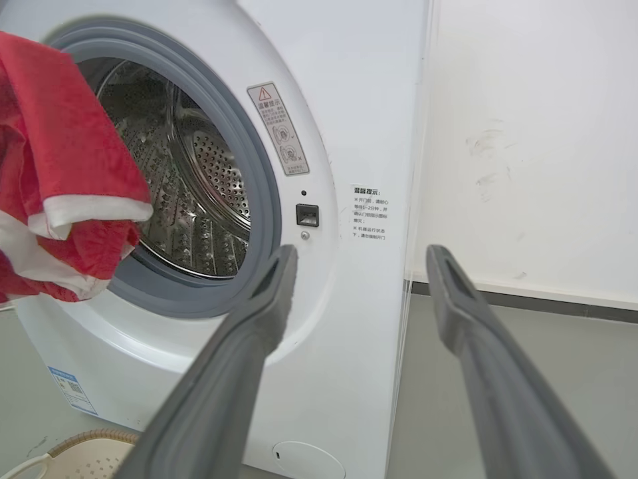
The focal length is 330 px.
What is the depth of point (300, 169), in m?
0.305
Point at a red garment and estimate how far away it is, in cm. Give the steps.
Pixel: (31, 235)
Edge pixels: (39, 44), (44, 292)
Apparent span = sqrt((44 - 39)^2 + (292 - 44)^2) = 248 px
Physical span: about 18.3 cm
Distance = focal length * physical span / apparent span = 330 * 18.3 / 248 = 24.4 cm
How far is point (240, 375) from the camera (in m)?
0.068
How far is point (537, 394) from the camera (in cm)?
6.2
